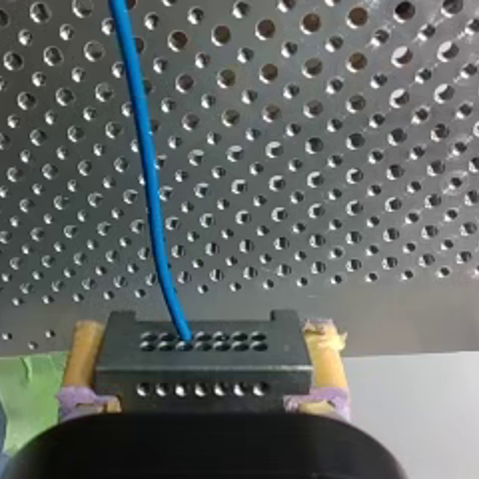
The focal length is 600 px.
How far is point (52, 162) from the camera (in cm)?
32.1
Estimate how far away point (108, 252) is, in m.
0.357
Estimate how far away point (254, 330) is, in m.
0.117
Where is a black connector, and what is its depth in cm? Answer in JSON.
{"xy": [196, 370], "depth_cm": 10.7}
